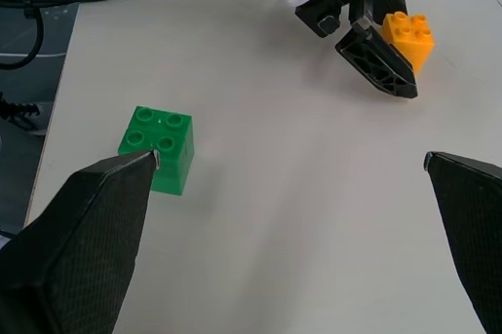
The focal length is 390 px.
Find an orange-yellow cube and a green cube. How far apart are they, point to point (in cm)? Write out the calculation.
Orange-yellow cube: at (408, 33), depth ~ 25.8 cm
Green cube: at (160, 130), depth ~ 20.1 cm
Gap in the image plane ~ 16.4 cm
Depth gap = 25.8 - 20.1 = 5.7 cm
Straight-line distance = sqrt(gap in the image plane**2 + depth gap**2) = sqrt(16.4**2 + 5.7**2) = 17.4 cm
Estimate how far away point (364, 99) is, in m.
0.27
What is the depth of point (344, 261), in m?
0.21
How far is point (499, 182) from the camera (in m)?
0.07
